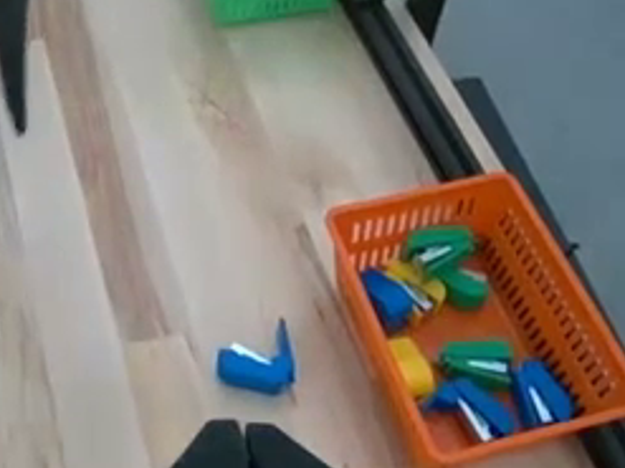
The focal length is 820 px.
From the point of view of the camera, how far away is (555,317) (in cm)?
46.9

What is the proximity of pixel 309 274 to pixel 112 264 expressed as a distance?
12.1 centimetres

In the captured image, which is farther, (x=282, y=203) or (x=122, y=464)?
(x=282, y=203)

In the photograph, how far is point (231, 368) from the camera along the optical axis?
44.6 centimetres

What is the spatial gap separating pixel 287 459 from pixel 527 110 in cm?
185.2

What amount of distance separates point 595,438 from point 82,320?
28.9 cm

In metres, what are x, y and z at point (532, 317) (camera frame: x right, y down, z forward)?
(0.120, 0.048, 0.485)

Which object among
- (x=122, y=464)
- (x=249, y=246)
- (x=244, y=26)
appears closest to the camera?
(x=122, y=464)

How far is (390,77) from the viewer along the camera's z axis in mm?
606

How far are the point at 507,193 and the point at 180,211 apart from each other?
0.637 feet

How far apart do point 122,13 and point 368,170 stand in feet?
0.757

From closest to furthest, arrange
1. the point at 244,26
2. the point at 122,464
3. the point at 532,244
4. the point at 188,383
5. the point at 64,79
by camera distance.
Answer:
the point at 122,464 < the point at 188,383 < the point at 532,244 < the point at 64,79 < the point at 244,26

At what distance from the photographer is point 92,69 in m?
0.591

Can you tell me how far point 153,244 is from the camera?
50.7cm

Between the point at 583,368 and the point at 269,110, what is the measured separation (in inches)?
10.51

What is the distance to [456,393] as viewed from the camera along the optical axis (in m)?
0.453

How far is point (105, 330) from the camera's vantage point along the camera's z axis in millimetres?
465

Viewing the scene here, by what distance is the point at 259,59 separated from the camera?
2.018ft

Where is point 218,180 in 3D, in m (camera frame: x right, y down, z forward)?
(-0.063, -0.034, 0.543)

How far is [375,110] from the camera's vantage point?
597mm

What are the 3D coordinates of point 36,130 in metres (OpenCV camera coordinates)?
(-0.190, -0.072, 0.551)

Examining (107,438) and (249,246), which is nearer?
(107,438)

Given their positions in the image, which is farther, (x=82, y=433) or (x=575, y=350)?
(x=575, y=350)
